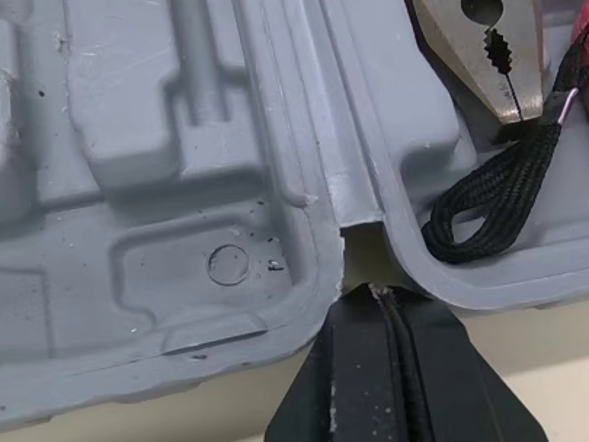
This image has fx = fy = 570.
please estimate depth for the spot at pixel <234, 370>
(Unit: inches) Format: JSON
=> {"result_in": 3}
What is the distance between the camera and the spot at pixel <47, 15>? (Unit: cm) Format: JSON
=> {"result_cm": 12}
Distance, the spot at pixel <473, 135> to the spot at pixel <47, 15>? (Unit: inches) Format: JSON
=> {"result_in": 4}
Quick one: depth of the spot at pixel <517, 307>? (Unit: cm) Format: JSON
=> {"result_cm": 9}
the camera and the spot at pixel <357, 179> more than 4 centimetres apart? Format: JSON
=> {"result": true}
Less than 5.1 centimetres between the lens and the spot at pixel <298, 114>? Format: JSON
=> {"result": false}
